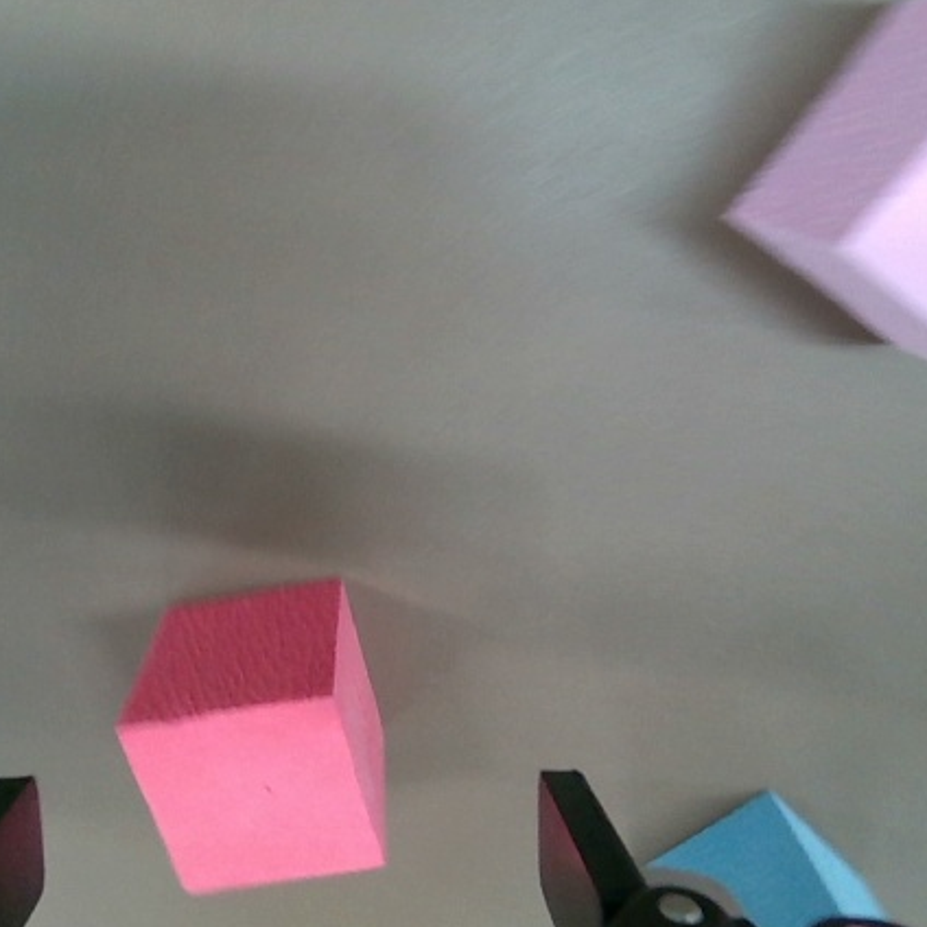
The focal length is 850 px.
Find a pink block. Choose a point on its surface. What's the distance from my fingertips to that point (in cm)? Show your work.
Where the fingertips would meet: pixel (290, 788), depth ≈ 16.4 cm
Pink block: pixel (250, 737), depth ≈ 22.4 cm
Ahead = object depth - fingertip depth = 22.4 - 16.4 = 6.0 cm
Right of the fingertips ≈ -1.5 cm
Down from the fingertips ≈ 0.9 cm
Distance = √(ahead² + right² + down²) = √(6.0² + (-1.5)² + 0.9²) = 6.2 cm
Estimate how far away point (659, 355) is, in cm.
23.8
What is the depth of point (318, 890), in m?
0.322
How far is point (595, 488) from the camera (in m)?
0.254
